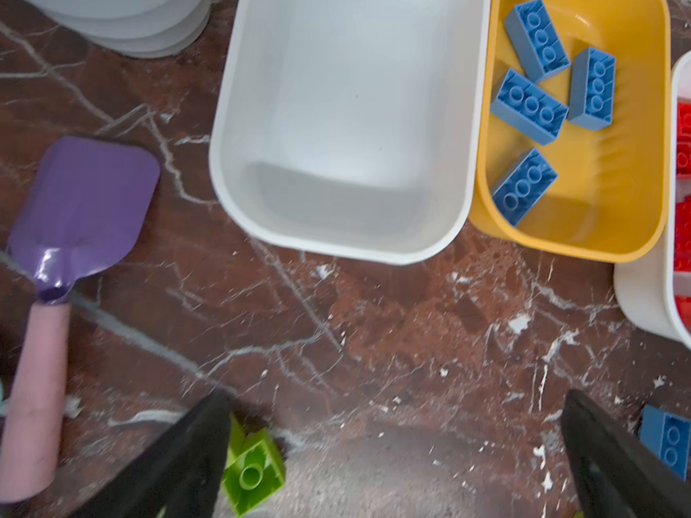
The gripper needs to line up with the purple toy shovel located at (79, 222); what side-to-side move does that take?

Left: 19.3 centimeters

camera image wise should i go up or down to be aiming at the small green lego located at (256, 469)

Down

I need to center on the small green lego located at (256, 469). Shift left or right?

Left

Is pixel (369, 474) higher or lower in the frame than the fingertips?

Lower

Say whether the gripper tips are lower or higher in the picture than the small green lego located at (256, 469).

Higher

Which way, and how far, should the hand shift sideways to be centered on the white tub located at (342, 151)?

Left: 3.8 centimeters

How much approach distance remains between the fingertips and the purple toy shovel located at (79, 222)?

About 13.2 centimeters

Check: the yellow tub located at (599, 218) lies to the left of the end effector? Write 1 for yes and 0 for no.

0

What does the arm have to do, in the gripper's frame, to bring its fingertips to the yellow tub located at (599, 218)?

Right: 19.0 centimeters, down: 5.9 centimeters and forward: 22.0 centimeters

